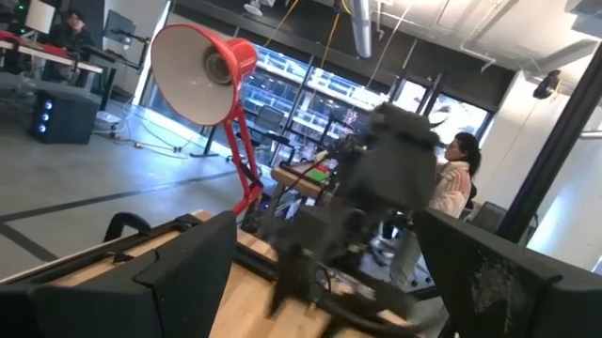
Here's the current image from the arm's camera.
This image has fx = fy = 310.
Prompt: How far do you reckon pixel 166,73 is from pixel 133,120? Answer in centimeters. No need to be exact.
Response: 563 centimeters.

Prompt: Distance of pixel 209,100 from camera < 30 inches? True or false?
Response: True.

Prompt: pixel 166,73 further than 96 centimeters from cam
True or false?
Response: False.

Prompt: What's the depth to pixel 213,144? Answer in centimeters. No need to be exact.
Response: 548 centimeters.

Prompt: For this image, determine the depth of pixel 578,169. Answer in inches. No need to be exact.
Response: 149 inches.

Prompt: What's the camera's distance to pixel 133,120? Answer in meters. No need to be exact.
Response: 5.24 meters.

